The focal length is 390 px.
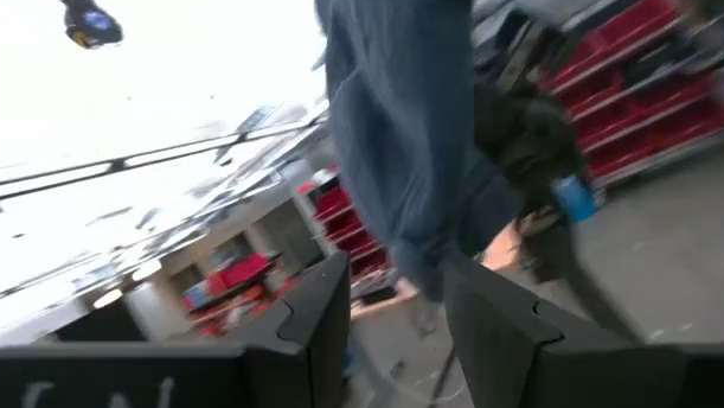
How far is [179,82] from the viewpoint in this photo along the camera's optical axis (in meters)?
3.465

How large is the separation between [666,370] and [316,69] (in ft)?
16.742

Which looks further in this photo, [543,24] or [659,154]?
[659,154]

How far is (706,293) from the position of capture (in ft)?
6.855

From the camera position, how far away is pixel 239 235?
543.8cm

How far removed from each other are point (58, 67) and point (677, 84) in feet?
16.642

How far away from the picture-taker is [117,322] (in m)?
3.699

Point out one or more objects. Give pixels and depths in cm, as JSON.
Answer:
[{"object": "raised hat", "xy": [403, 153], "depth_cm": 15.4}]

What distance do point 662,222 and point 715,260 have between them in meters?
0.761

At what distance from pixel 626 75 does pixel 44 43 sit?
4.739m

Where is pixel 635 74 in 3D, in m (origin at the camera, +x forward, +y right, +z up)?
(3.644, 2.636, 1.251)

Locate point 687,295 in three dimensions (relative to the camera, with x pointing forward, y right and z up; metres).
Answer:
(2.149, 1.852, -0.522)

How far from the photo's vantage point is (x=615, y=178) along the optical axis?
3.947 metres

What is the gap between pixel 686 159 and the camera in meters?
3.774

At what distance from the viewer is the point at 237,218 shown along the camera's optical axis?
5.501 m

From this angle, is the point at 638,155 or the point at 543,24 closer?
the point at 543,24

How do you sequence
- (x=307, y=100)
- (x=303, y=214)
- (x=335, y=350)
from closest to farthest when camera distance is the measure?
(x=335, y=350) → (x=307, y=100) → (x=303, y=214)

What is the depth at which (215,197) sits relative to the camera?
5228 millimetres
